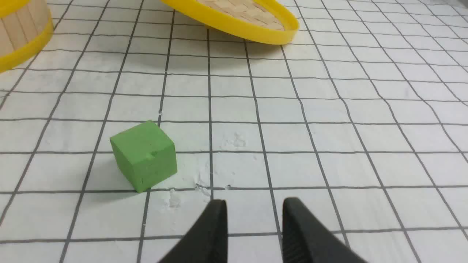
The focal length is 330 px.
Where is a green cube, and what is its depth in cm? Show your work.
Pixel: (143, 149)
Edges: (132, 127), (159, 182)
Span in the image = √((159 - 132)² + (182 - 127)²) = 61 px
Real span ≈ 4.6 cm
Distance = focal length · real span / span in the image = 330 · 4.6 / 61 = 24.9 cm
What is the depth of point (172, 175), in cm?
26.4
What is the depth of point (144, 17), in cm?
45.6
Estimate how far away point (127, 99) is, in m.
0.329
